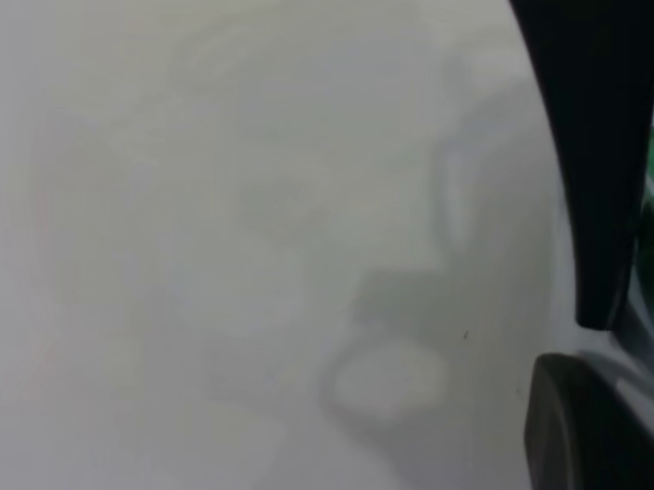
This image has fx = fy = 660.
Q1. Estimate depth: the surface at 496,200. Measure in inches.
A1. Its depth is about 10.0 in.

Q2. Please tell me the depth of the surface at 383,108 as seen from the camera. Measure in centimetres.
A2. It's 29.0 cm away.

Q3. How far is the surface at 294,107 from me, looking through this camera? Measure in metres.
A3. 0.302 m from the camera.

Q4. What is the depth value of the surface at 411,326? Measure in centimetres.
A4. It's about 24.0 cm away.

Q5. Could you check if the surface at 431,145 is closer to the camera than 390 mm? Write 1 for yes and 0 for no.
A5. 1

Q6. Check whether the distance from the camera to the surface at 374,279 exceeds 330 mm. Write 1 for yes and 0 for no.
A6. 0

